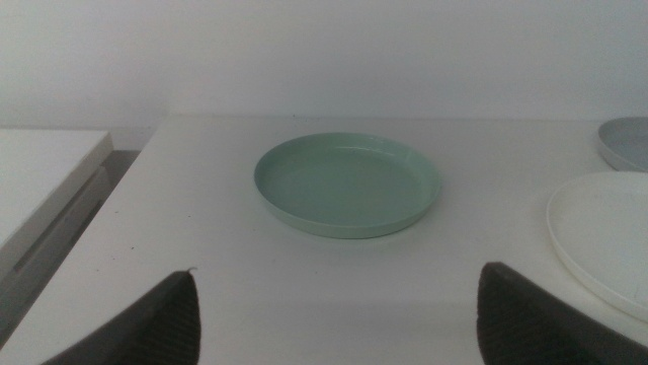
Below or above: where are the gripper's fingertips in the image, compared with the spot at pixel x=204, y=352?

above

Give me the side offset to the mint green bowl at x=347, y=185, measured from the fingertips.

right by 2.2 centimeters

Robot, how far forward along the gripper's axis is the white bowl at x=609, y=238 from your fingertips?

approx. 26.1 centimeters

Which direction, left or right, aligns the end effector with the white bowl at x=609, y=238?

right

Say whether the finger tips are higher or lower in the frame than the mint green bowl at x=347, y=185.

lower

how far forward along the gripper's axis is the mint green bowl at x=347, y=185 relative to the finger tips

approx. 34.4 centimeters

